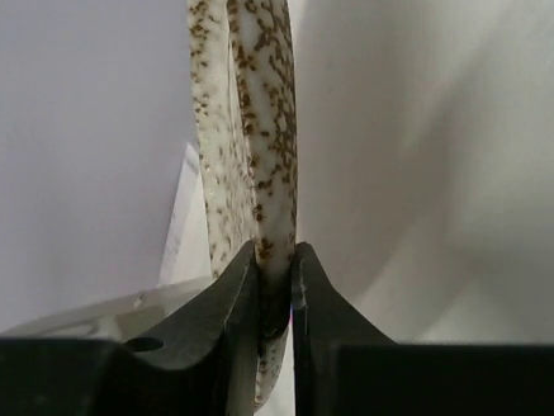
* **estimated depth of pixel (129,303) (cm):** 28.9
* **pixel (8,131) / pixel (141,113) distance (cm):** 8.5
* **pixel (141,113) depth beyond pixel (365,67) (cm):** 17.3
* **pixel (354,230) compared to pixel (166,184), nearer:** pixel (354,230)
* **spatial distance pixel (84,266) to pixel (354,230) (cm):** 34.5
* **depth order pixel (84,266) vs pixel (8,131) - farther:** pixel (84,266)
